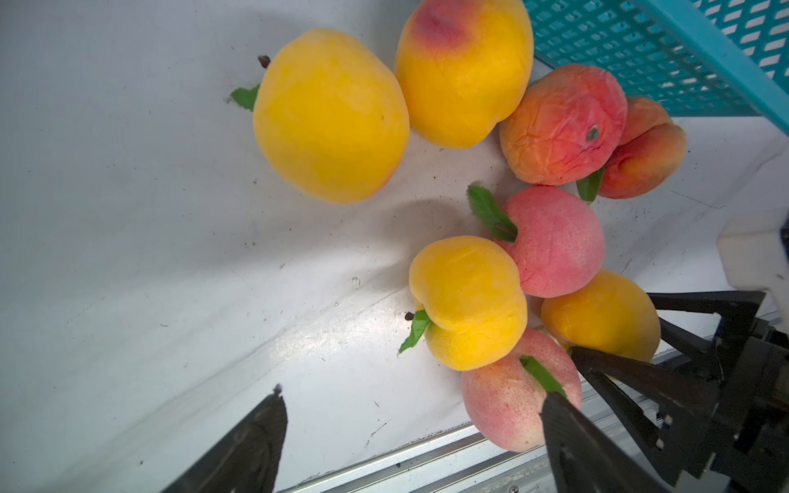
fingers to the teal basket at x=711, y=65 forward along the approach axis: 9 centimetres
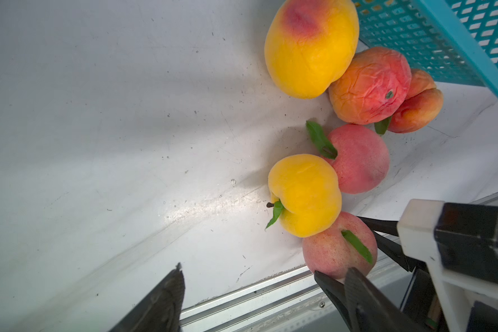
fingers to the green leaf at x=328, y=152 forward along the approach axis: 13 centimetres
